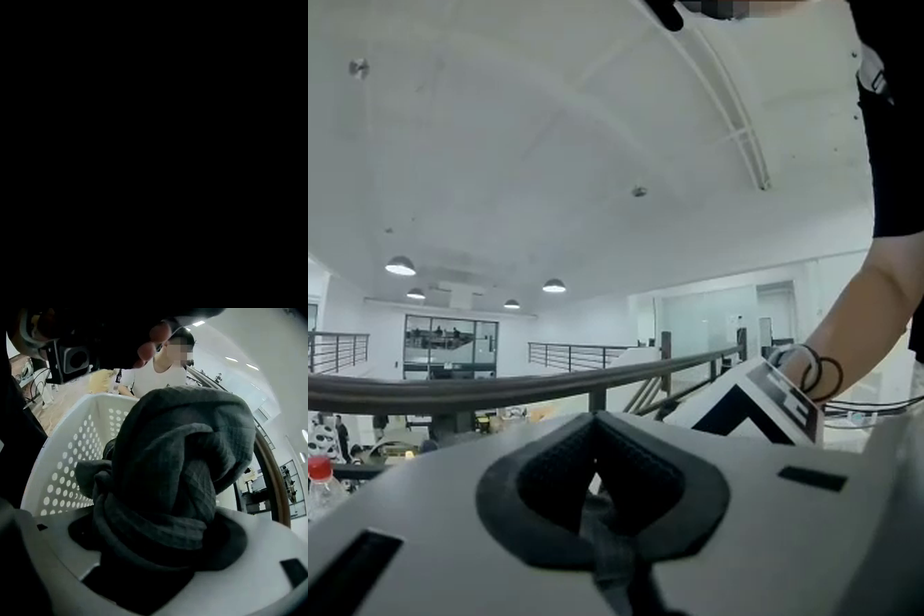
<question>which one closer to camera, point 451,165 or point 545,263? Answer in JSON.</question>
<answer>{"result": "point 451,165"}</answer>
<question>Can you tell if point 633,130 is more than 4.9 m away from the camera? Answer in JSON.</question>
<answer>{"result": false}</answer>
<question>How far from point 451,165 is point 548,212? Report lengths in m. Answer in JSON.</question>
<answer>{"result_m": 1.86}</answer>
<question>Of point 751,348 and point 738,220, which is a longer way from the camera? Answer in JSON.</question>
<answer>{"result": "point 751,348"}</answer>
<question>How far does point 548,212 lie from the point of view of this shot? Report lengths in m. Answer in JSON.</question>
<answer>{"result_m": 3.58}</answer>
<question>Say how far point 427,152 is from point 751,348. Report lengths in m. Answer in JSON.</question>
<answer>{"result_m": 6.85}</answer>
<question>How far does the camera sit from point 427,152? Report lengths in m. Answer in JSON.</question>
<answer>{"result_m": 1.68}</answer>
<question>I need the actual distance from point 738,220 to point 633,130, not the on-screen one. Report lengths in m. Answer in JSON.</question>
<answer>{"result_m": 2.15}</answer>
